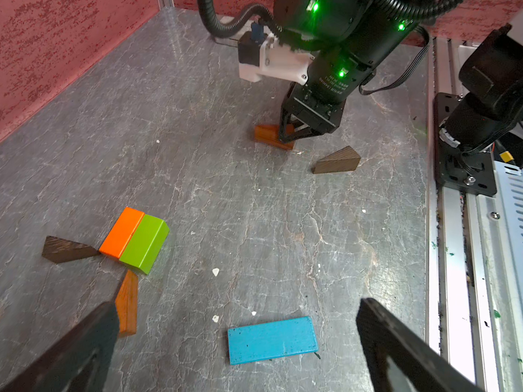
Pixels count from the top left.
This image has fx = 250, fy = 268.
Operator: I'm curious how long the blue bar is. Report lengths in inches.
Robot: Roughly 3.5 inches
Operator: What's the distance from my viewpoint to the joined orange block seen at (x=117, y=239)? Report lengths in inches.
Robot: Roughly 12.0 inches
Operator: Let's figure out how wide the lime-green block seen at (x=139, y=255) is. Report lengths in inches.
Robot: Roughly 1.5 inches
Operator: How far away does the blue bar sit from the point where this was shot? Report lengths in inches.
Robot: Roughly 9.9 inches
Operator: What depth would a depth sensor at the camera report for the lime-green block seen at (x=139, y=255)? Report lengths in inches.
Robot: Roughly 11.5 inches
